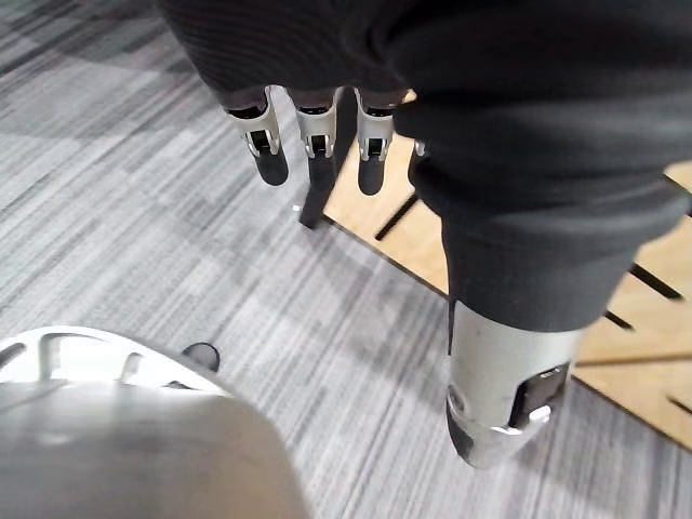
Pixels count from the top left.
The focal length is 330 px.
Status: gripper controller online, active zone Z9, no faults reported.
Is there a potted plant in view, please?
No, there is no potted plant in view.

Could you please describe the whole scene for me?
A robotic hand with silver and black fingers, partly covered in dark fabric, reaches down from the top of the view. Below it are a grey streaked carpet and a light wooden surface with dark slots. A smooth, silvery object with a curved edge fills the lower left corner.

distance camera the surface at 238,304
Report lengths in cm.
~60.0 cm

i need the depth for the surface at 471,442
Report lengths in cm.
~10.0 cm

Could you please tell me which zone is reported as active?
Zone Z9

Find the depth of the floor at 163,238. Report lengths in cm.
~59.8 cm

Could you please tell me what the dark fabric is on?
It is on the robotic hand.

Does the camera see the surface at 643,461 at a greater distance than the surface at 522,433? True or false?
True

